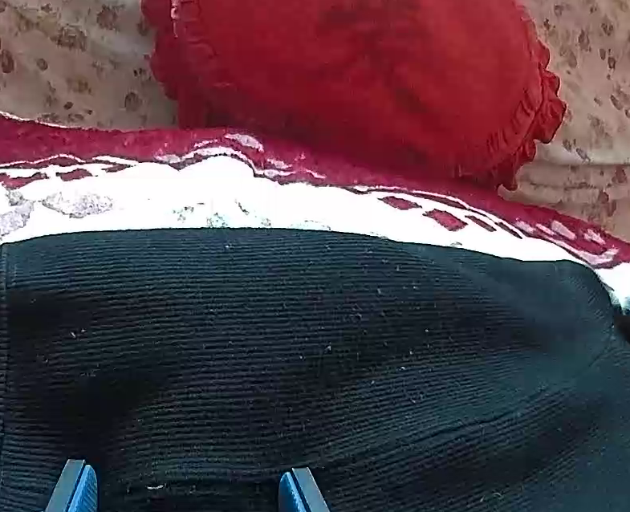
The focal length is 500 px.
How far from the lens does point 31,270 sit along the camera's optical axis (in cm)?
12.6

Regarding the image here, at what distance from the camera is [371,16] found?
16.43 inches

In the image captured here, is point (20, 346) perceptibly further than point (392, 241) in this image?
No

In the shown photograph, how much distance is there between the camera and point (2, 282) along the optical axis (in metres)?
0.12

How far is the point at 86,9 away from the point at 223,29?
0.665 feet

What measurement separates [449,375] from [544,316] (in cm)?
6.8

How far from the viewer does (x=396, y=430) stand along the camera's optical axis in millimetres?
130

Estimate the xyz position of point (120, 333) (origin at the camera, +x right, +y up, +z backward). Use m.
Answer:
(-0.051, -0.020, -0.122)

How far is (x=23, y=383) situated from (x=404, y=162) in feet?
1.33

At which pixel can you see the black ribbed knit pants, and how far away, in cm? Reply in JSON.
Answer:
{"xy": [271, 355], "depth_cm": 13.1}

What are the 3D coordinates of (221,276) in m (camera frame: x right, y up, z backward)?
(-0.027, -0.006, -0.141)

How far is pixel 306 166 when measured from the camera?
1.142 ft

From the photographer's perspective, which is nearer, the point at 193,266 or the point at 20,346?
the point at 20,346

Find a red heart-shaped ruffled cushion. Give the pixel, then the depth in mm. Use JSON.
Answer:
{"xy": [351, 34], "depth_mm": 418}

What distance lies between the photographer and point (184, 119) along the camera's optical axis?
461 millimetres

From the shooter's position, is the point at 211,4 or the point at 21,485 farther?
the point at 211,4

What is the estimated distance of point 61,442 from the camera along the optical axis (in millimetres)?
107

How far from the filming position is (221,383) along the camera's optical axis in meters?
0.12

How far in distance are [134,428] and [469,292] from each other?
124 mm
